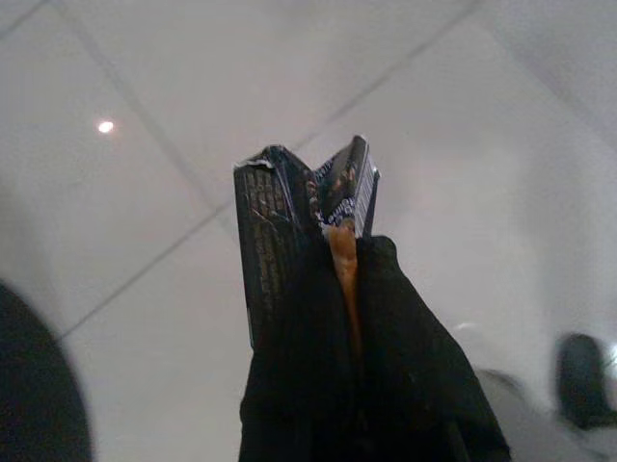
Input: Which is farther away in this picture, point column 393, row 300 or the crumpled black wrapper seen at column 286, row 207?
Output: the crumpled black wrapper seen at column 286, row 207
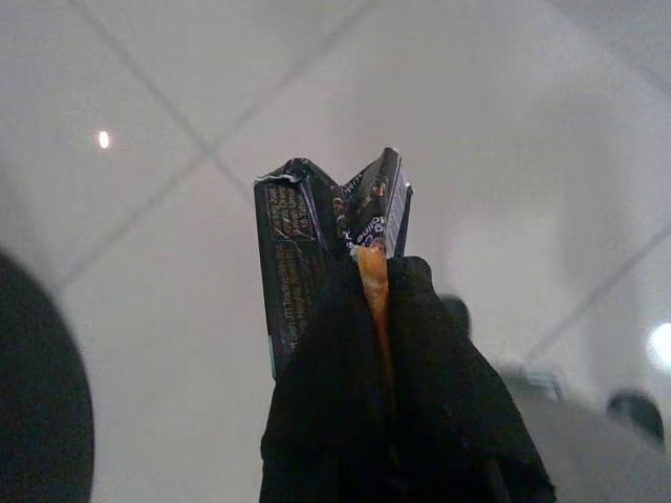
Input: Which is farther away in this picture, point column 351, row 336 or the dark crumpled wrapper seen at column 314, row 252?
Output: the dark crumpled wrapper seen at column 314, row 252
